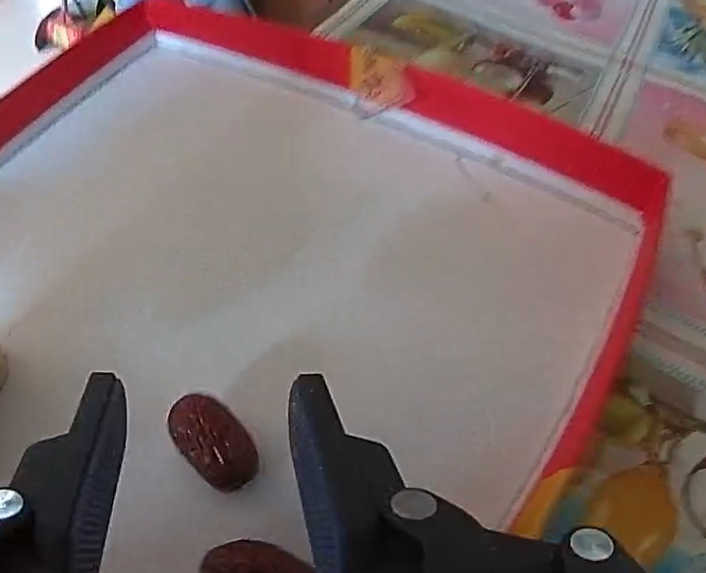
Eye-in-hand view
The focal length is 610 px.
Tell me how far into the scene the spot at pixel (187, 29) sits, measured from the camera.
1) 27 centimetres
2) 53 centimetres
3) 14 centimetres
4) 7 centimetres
1
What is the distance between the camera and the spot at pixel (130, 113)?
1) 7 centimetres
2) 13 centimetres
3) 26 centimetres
3
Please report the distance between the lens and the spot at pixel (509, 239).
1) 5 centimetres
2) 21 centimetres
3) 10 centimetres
2
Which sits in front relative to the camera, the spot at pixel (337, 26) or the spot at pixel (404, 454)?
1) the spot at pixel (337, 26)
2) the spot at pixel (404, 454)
2
